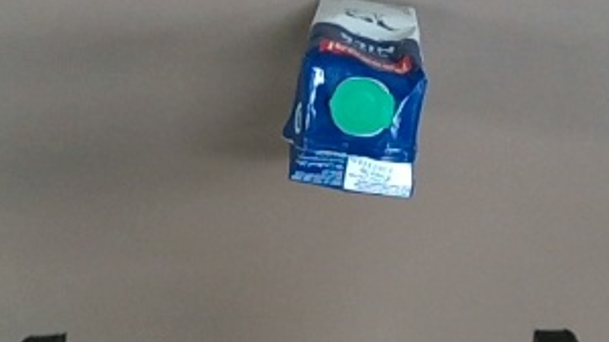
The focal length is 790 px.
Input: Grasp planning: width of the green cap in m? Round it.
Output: 0.04 m
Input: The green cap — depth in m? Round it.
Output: 0.43 m
